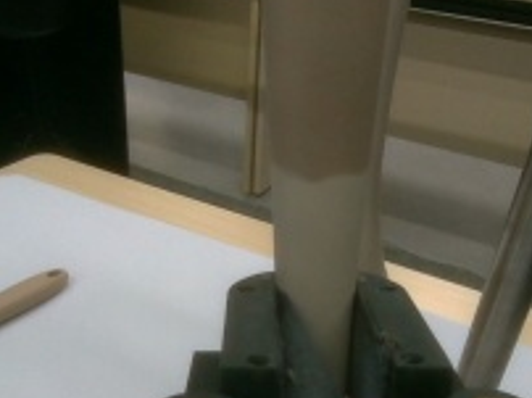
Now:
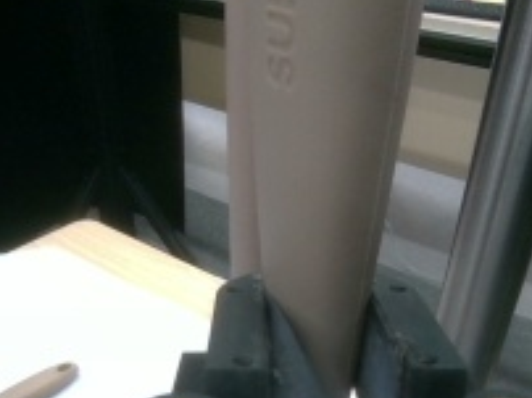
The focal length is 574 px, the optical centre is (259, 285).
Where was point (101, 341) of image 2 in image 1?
[87, 253]
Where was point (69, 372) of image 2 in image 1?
[61, 279]
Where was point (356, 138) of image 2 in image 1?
moved
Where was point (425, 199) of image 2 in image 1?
hidden
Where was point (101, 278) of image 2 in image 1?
[75, 198]
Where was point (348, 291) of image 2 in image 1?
on the gripper
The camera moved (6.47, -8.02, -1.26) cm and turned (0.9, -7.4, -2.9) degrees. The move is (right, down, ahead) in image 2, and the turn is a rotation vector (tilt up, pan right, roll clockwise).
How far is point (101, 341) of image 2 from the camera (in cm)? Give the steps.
Match in image 1: (87, 253)
Lens distortion: small
Corrected for the turn = (87, 253) rotated by (-0.9, 7.4, 2.9) degrees = (167, 256)
Disparity in y = 256 - 341 = -85 px
Pixels from centre = 256 - 285 = -29 px
Depth = (focal length × move down - pixels from centre × move ahead) / disparity = (574 × (-8.02) - (-29) × (-1.26)) / (-85) = (-4603.48 - 36.54) / (-85) = -4640.02 / (-85) = 54.6 cm
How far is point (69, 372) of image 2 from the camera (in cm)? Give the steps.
Match in image 1: (61, 279)
Lens distortion: small
Corrected for the turn = (61, 279) rotated by (-0.9, 7.4, 2.9) degrees = (141, 280)
Disparity in y = 280 - 372 = -92 px
Pixels from centre = 280 - 285 = -5 px
Depth = (focal length × move down - pixels from centre × move ahead) / disparity = (574 × (-8.02) - (-5) × (-1.26)) / (-92) = (-4603.48 - 6.3) / (-92) = -4609.78 / (-92) = 50.1 cm
